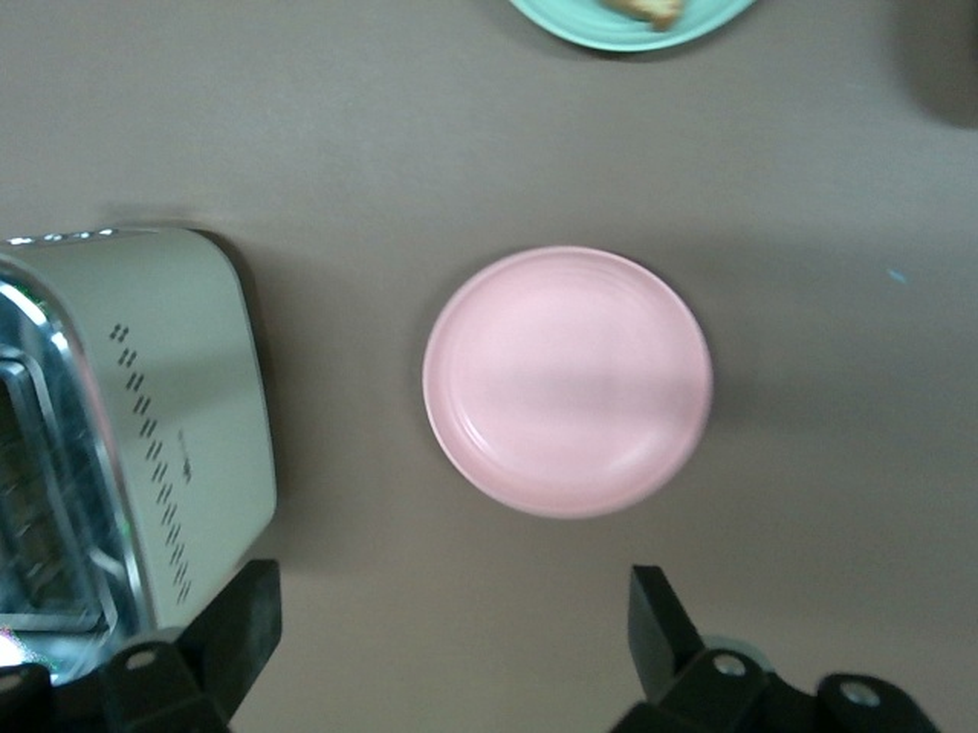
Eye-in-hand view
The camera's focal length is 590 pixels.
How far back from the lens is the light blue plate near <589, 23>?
It's roughly 35.8 cm from the lens.
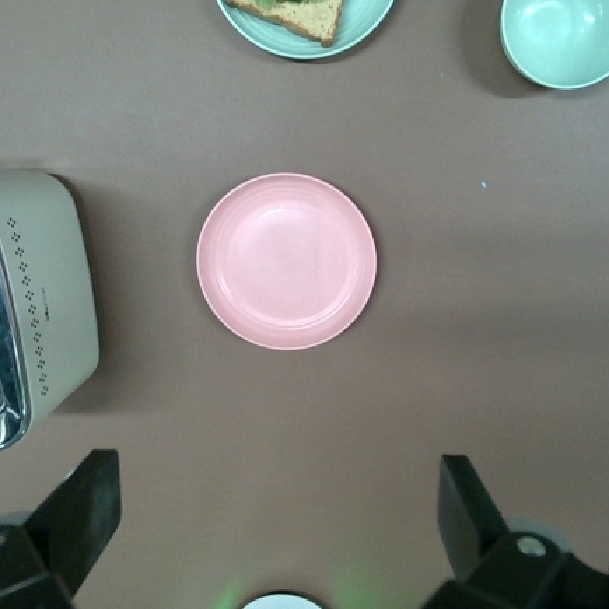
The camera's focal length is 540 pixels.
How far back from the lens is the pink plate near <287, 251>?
It's roughly 61.7 cm from the lens.
